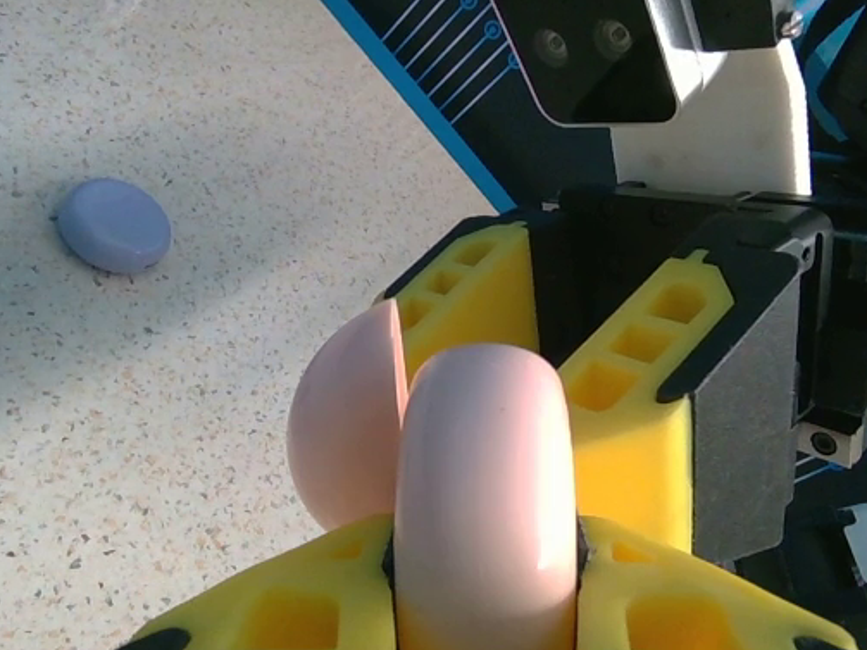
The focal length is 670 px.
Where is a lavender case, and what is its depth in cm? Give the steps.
Location: (114, 225)
Endpoints: (74, 187), (152, 265)
Size in pixels = √((152 - 74)² + (265 - 187)²) = 110 px
Actual size ≈ 4.8 cm
Depth = focal length · actual size / size in pixels = 670 · 4.8 / 110 = 29.2 cm
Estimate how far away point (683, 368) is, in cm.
10.8
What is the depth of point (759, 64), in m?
0.144
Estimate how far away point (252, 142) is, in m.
0.444
